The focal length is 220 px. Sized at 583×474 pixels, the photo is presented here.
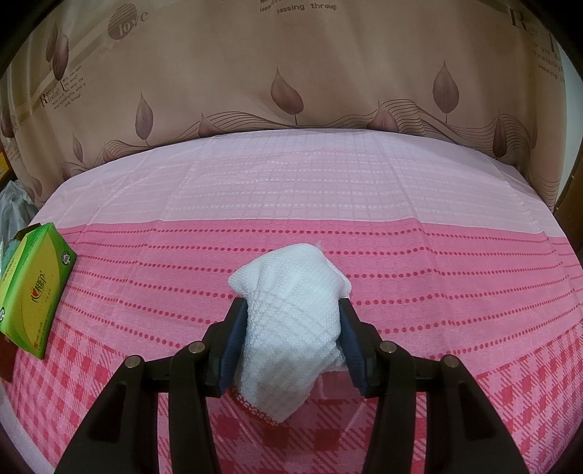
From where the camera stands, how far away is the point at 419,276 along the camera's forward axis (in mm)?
138

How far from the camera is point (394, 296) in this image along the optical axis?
0.131 meters

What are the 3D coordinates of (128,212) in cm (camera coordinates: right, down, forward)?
(-19.6, -4.3, 21.8)

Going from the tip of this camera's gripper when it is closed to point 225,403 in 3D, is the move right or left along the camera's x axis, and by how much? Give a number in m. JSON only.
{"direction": "left", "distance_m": 0.036}

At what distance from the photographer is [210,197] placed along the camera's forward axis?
0.707 ft

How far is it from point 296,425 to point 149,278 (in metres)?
0.148

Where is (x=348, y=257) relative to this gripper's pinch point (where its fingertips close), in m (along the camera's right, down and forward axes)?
(0.040, -0.030, 0.026)

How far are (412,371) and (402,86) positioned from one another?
35.9 cm

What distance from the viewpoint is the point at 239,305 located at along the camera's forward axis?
0.102 metres

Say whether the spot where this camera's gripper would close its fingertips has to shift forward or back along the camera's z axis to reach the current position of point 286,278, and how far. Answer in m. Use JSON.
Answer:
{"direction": "back", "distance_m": 0.023}

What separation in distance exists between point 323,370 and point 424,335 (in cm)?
7.1

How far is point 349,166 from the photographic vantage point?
237 mm

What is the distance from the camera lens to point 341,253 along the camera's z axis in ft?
0.517

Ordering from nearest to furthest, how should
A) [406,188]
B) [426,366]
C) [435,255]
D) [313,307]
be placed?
1. [426,366]
2. [313,307]
3. [435,255]
4. [406,188]

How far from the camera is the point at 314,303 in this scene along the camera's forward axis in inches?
3.85

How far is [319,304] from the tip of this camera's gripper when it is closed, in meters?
0.035

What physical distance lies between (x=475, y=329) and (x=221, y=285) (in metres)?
0.179

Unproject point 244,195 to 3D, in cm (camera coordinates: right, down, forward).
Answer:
(-4.5, -5.1, 21.2)

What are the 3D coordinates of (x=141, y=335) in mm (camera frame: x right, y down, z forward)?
(-103, 60, 121)

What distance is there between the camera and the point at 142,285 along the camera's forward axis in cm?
14.8

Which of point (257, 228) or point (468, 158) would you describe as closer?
point (257, 228)

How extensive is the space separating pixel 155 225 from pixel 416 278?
234 millimetres

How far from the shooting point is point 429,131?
0.949 feet

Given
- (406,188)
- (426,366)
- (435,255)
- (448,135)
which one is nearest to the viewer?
(426,366)

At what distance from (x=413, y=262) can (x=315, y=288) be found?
0.295ft

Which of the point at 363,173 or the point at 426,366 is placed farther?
the point at 363,173
